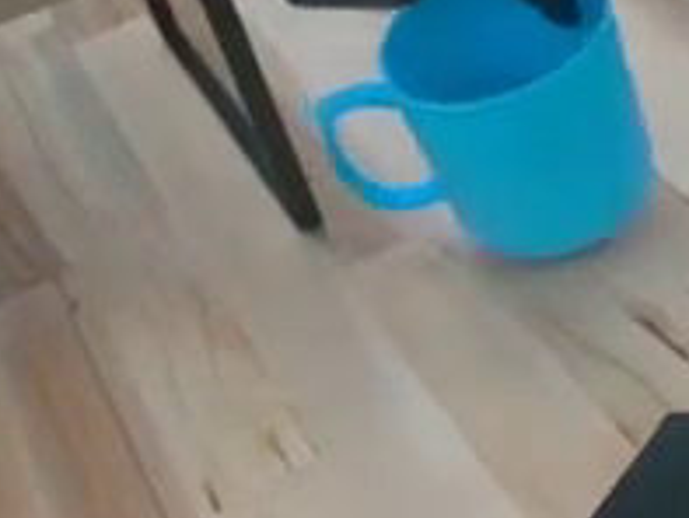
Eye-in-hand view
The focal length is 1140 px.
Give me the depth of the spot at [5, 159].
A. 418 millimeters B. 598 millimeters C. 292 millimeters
B.
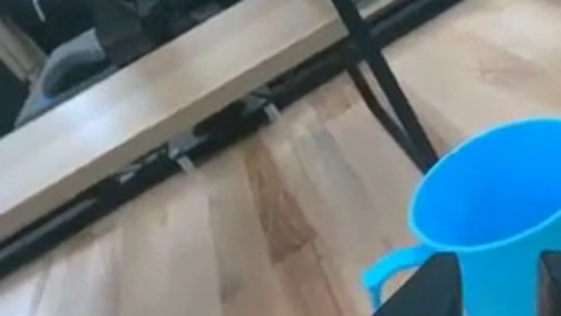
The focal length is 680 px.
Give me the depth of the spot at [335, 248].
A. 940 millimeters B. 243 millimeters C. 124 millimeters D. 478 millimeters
D.
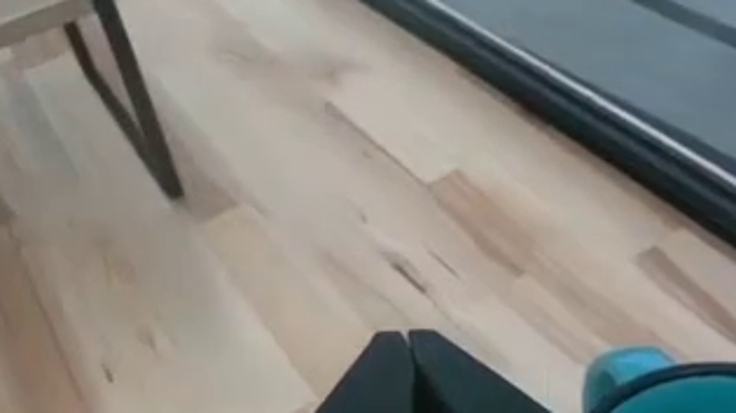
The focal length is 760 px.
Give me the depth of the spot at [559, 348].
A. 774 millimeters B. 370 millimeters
B.
